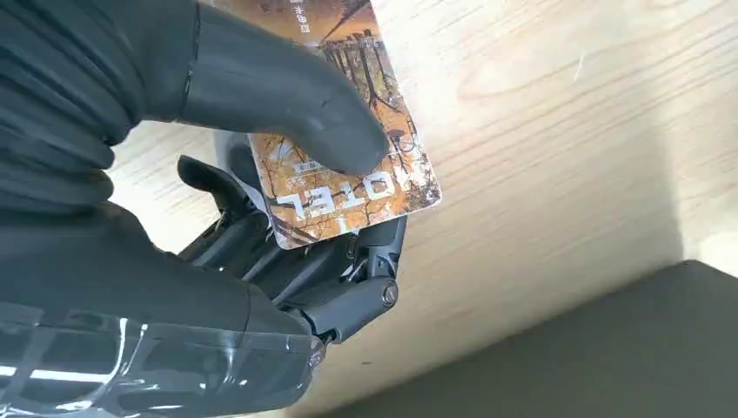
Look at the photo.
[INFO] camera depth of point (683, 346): 21.6 cm
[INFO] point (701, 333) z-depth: 21.7 cm
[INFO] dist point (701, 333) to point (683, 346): 1.3 cm
